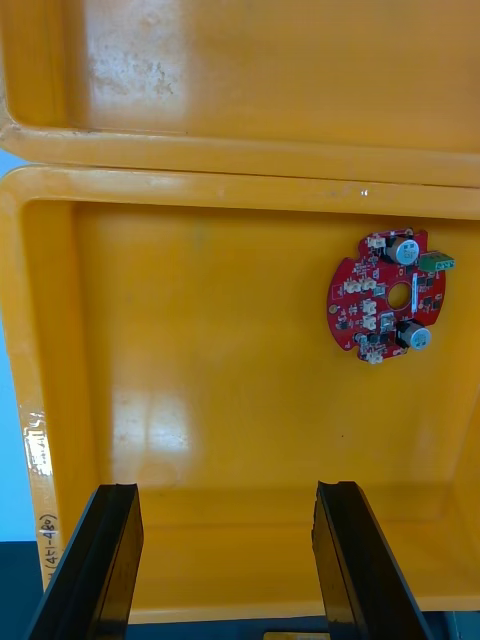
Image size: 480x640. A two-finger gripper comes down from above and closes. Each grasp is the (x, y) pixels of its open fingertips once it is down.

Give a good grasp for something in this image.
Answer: [[316, 282], [429, 319]]

